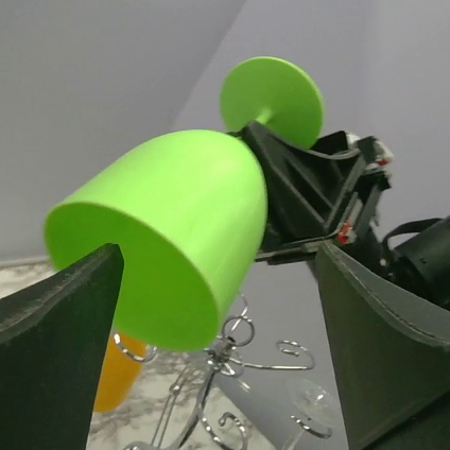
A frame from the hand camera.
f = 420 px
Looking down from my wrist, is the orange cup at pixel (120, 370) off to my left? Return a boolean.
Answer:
true
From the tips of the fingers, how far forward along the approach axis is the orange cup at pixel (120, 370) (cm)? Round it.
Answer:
about 7 cm
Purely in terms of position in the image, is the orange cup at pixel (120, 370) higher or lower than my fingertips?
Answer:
lower
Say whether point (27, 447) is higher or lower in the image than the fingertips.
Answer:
lower
